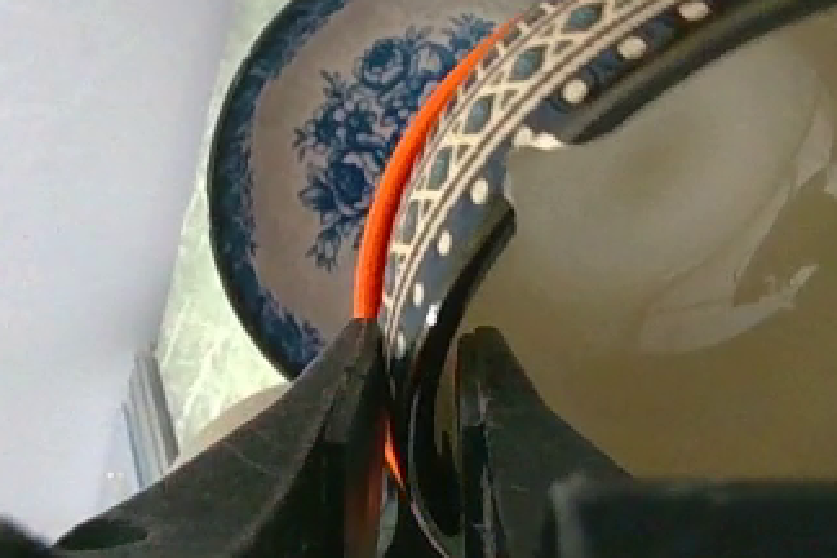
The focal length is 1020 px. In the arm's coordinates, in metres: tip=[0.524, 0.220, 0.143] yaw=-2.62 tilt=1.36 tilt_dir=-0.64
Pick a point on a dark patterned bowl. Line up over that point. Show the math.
Dark patterned bowl: pixel (334, 76)
Spot straight below the gripper: (634, 346)
Error right in the picture ≈ -0.086 m
Error up in the picture ≈ 0.071 m
Picture right, in the arm's axes = (cos(yaw), sin(yaw)) = (cos(-2.62), sin(-2.62)) = (-0.867, -0.498)
Picture up, in the arm's axes = (-sin(yaw), cos(yaw)) = (0.498, -0.867)
Move = error right × picture right + error up × picture up = -0.086 × (-0.867, -0.498) + 0.071 × (0.498, -0.867) = (0.110, -0.019) m
Target = tip + move = (0.524, 0.220) + (0.110, -0.019) = (0.634, 0.201) m
Distance to move = √(0.110² + (-0.019)²) = 0.112 m
Lined up before moving (within 0.02 m)? 0.112 ≥ 0.02, so no
